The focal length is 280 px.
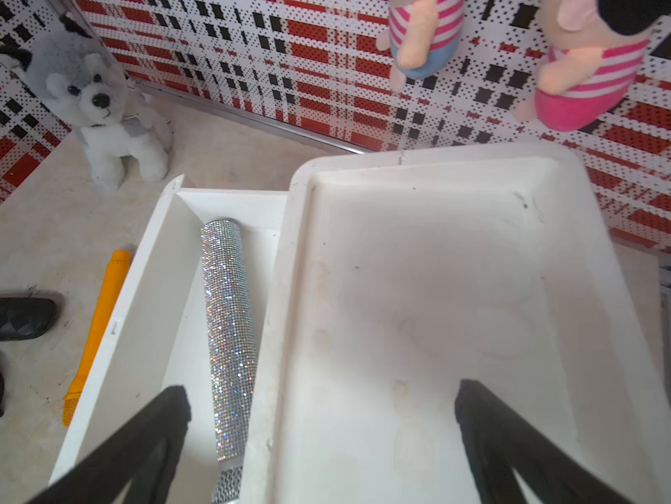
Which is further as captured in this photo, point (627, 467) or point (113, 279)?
point (113, 279)

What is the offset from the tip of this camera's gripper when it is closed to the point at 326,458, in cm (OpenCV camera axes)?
(-0.1, 6.4, 7.3)

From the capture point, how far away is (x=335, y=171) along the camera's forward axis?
0.231m

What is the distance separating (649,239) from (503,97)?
0.337 m

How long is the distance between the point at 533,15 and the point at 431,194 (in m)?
0.267

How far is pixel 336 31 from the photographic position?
414 millimetres

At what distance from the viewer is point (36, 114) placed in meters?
0.561

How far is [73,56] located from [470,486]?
610 millimetres

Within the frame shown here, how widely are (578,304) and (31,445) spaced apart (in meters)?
0.629

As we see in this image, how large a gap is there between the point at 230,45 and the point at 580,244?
57.9cm

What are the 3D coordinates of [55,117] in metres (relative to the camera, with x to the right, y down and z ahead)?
(-0.636, -0.284, 0.595)

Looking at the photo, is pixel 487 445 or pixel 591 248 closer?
pixel 487 445

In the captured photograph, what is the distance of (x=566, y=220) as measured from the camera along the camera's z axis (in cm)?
19.4

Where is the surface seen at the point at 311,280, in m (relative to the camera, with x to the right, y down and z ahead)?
(-0.018, 0.020, 0.211)

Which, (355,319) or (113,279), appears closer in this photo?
(355,319)

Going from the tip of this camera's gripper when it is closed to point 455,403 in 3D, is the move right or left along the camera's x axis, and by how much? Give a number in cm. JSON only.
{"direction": "right", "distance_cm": 4.7}

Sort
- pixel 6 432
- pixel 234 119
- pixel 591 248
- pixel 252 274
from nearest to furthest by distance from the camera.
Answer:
1. pixel 591 248
2. pixel 252 274
3. pixel 6 432
4. pixel 234 119

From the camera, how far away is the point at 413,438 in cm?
17.4

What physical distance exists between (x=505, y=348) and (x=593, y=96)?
9.51 inches

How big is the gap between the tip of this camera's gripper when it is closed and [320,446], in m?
0.096

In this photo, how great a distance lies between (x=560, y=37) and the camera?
23.7cm

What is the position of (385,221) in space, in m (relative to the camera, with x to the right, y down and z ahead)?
(0.039, -0.023, 0.229)

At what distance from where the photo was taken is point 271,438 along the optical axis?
0.163 meters

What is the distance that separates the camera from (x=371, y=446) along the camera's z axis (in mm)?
172

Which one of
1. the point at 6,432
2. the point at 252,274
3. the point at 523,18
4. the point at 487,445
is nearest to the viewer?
the point at 487,445

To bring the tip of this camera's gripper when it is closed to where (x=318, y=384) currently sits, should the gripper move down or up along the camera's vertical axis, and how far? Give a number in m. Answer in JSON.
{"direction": "down", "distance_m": 0.031}

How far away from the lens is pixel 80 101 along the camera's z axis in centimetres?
38.5
